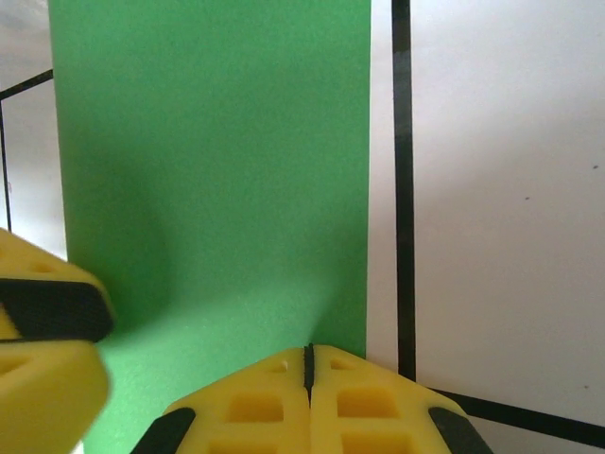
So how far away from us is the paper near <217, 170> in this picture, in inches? About 4.2 inches.
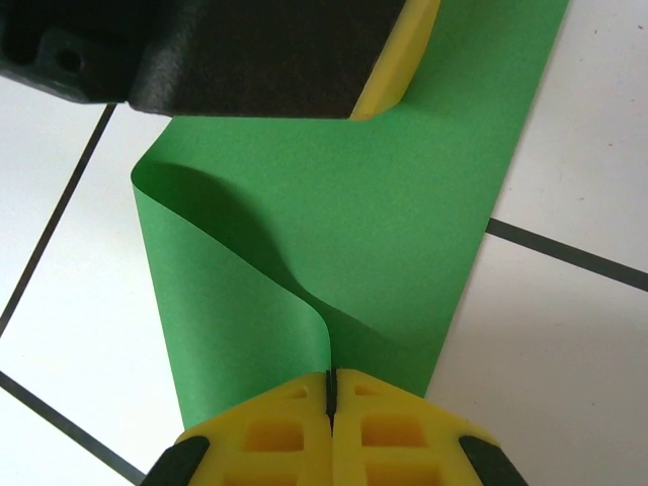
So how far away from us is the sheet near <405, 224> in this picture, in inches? About 4.1 inches.
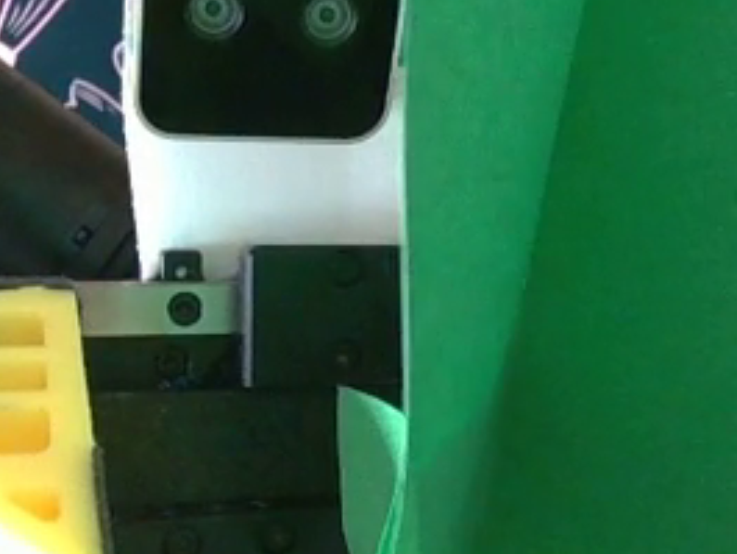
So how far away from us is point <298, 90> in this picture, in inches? About 7.2 inches.
